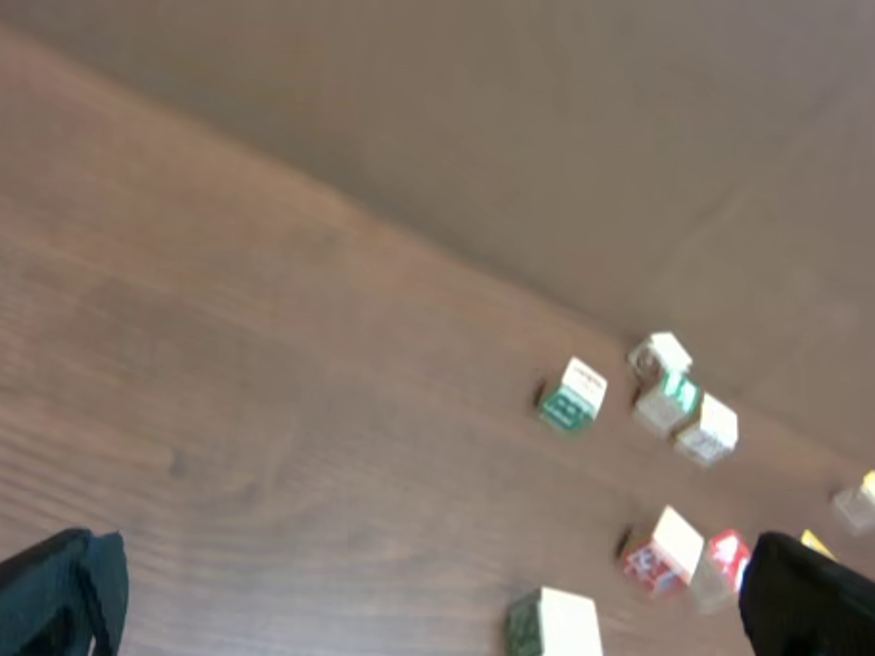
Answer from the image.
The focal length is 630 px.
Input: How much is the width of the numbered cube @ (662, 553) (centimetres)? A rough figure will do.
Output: 4 centimetres.
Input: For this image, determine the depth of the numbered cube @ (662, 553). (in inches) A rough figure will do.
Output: 14 inches.
